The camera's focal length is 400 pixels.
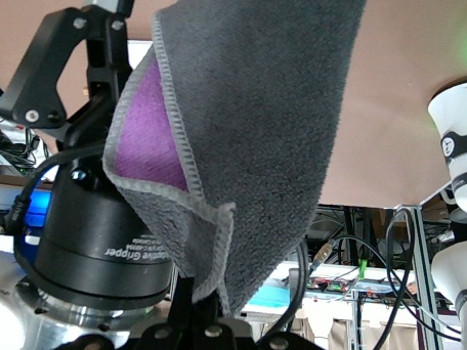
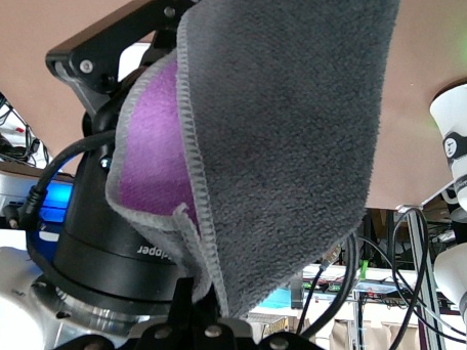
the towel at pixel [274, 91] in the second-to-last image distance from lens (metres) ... 0.16
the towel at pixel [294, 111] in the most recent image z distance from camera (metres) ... 0.13
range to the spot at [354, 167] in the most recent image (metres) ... 0.14
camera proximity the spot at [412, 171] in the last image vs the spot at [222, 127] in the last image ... spot at [222, 127] in the last image
